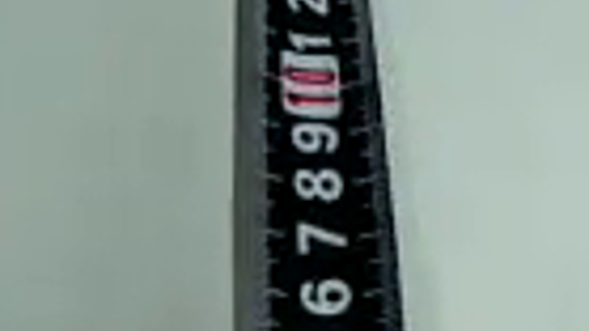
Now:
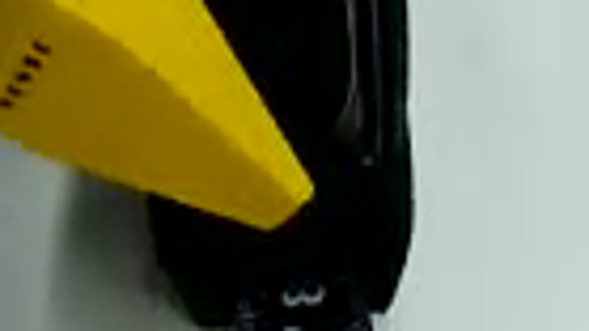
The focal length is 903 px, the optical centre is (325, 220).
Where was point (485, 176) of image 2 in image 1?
out of view
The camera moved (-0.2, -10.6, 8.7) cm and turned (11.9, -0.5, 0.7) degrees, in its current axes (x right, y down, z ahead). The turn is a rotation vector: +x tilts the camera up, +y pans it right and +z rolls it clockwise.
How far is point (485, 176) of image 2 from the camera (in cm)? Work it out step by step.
Same point in image 1: out of view, so can't triangulate
Estimated depth ≈ 18.2 cm
